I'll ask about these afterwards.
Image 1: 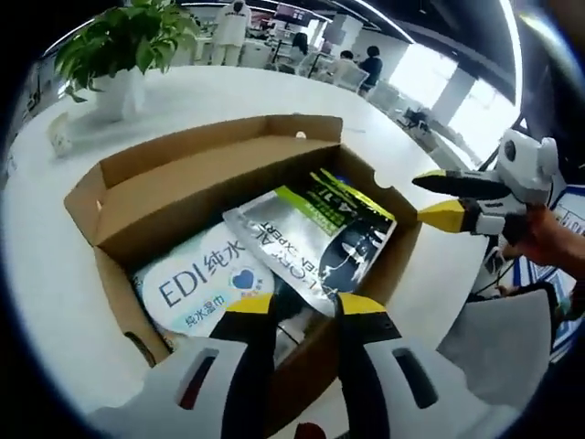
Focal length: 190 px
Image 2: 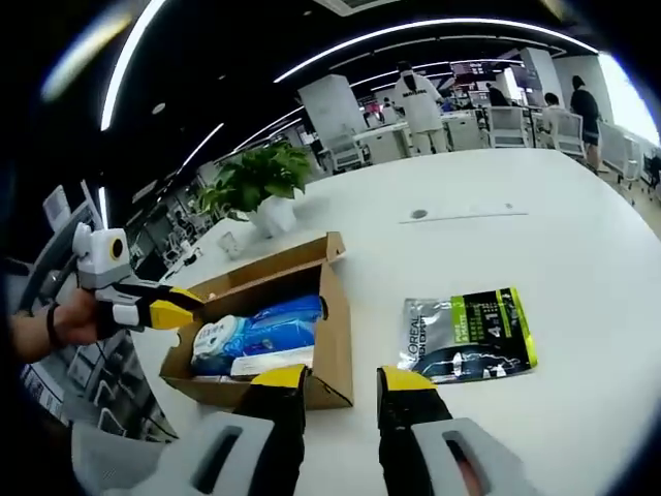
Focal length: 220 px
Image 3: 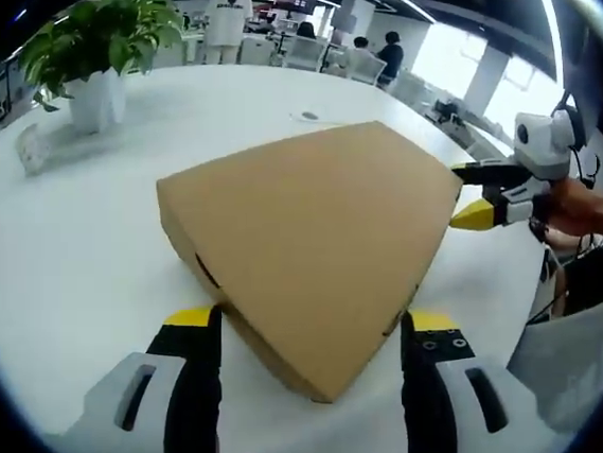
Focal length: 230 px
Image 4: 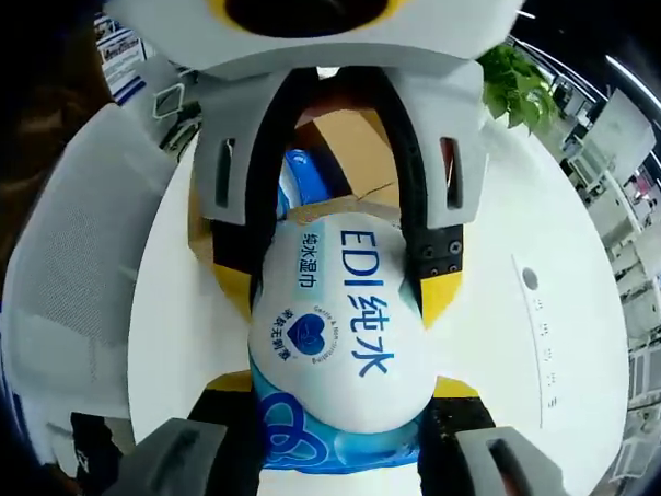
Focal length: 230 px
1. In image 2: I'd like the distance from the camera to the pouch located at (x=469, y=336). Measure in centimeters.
20.7 centimetres
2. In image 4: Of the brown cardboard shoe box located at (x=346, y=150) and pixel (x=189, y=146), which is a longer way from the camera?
pixel (x=189, y=146)
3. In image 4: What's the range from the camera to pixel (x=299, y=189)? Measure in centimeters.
24.1 centimetres
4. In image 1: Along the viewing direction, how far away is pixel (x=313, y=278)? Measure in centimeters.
13.9 centimetres
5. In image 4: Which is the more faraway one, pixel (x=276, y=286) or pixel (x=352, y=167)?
pixel (x=352, y=167)
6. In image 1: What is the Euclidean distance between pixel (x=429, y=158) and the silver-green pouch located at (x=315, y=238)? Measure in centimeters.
86.6 centimetres
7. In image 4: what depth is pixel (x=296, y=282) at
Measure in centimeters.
9.1 centimetres
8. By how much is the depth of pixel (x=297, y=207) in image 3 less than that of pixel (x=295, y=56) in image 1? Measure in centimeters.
201.8 centimetres
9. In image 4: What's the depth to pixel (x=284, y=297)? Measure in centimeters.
8.8 centimetres
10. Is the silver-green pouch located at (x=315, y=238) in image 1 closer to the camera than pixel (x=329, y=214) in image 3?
no
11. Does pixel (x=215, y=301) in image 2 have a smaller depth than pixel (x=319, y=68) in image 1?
yes
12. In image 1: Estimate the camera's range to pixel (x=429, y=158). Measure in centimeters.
74.0 centimetres
